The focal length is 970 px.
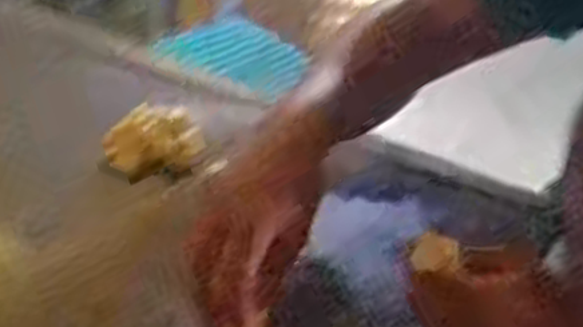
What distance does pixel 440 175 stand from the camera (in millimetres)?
777

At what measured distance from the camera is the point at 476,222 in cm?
77.8

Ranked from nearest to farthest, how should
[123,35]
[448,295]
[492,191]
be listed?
[448,295]
[492,191]
[123,35]

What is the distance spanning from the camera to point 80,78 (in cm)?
105.8

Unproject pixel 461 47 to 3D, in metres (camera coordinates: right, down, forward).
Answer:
(0.141, -0.097, 0.820)

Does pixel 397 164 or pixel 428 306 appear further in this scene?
pixel 397 164

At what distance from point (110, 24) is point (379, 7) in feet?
5.271

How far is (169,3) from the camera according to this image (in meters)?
2.365

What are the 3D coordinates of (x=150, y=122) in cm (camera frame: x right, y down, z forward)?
(-11.3, -3.3, 77.1)

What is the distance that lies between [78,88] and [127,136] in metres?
0.312

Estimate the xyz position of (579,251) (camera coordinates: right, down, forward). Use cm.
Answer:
(23.9, 7.3, 82.7)

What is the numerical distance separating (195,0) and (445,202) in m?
1.692

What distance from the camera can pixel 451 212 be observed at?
0.784m

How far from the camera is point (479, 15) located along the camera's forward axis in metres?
0.796

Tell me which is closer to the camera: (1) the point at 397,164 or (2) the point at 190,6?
(1) the point at 397,164

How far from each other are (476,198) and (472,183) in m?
0.013

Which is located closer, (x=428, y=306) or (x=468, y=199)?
(x=428, y=306)

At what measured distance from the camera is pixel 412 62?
855 millimetres

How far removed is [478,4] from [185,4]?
5.465 feet

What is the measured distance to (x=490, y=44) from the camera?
0.798m

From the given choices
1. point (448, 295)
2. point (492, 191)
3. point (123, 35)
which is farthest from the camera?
point (123, 35)

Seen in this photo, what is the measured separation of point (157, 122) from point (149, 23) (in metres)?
1.639

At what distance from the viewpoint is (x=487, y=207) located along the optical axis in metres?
0.770
